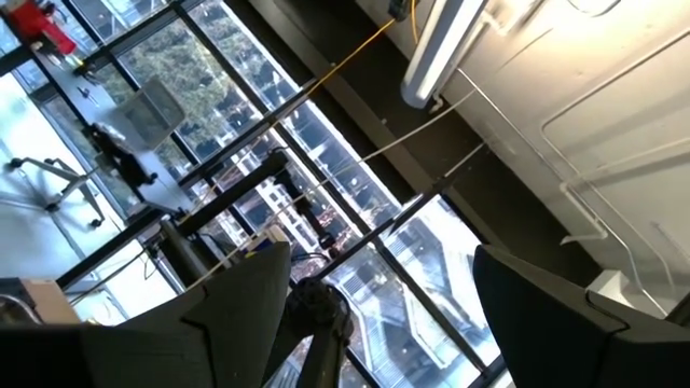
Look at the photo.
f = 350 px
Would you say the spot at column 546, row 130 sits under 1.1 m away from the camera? no
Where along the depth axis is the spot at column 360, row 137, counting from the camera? 3.46 m
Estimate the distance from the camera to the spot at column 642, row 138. 2.14 m
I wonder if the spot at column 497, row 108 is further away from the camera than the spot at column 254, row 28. no
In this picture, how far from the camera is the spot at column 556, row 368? 0.07 m
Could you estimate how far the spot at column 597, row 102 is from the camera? 2.22 m
